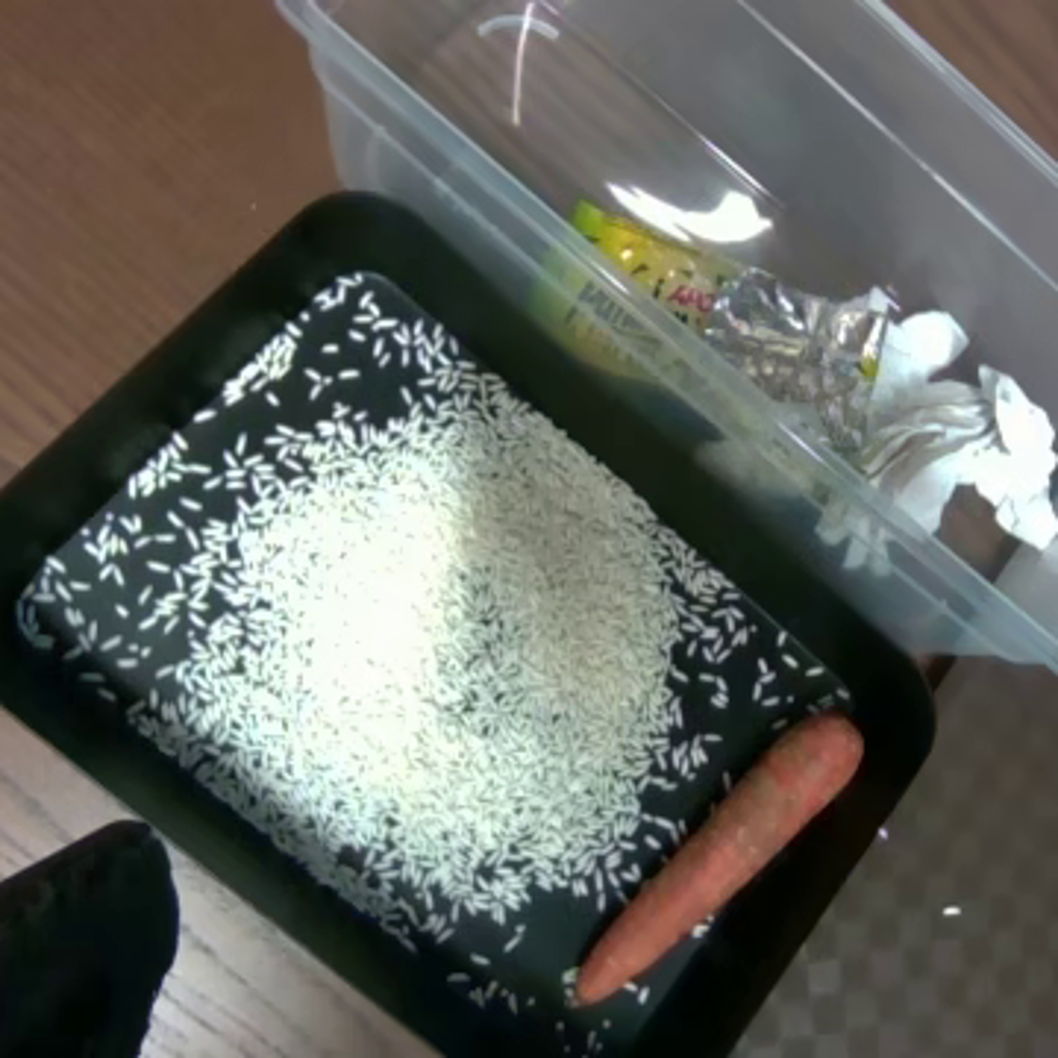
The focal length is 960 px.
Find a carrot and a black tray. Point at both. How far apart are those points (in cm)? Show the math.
Carrot: at (803, 768), depth ≈ 32.3 cm
Black tray: at (354, 233), depth ≈ 32.0 cm
Offset in the image plane ≈ 23.5 cm
Depth offset = 32.3 − 32.0 = 0.3 cm
Total distance = √(offset in the image plane² + depth offset²) = √(23.5² + 0.3²) = 23.5 cm
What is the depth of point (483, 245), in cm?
29.4
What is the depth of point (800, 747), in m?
0.327
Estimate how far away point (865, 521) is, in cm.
28.5
